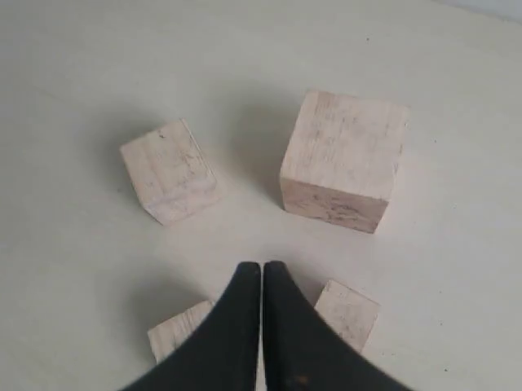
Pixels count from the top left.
Estimate the physical length of the second-largest cube at (170, 171) from the picture. Answer in a sentence.

The object referred to as the second-largest cube at (170, 171) is roughly 3.1 in long.

teleop here, will the second-largest cube at (170, 171) fit between the pads at 4.2 in open? (Y/N)

Y

Say the depth of the largest cube at (346, 158). Answer in a sentence.

In this image, the depth of the largest cube at (346, 158) is roughly 10.9 in.

How wide is the largest cube at (346, 158), so I know how far to open the claw? Answer in a sentence.

The real-world width of the largest cube at (346, 158) is close to 3.0 in.

Give the depth of the smallest cube at (350, 314) relative to the camera. Answer in a sentence.

The distance between the camera and the smallest cube at (350, 314) comes out to 10.8 in.

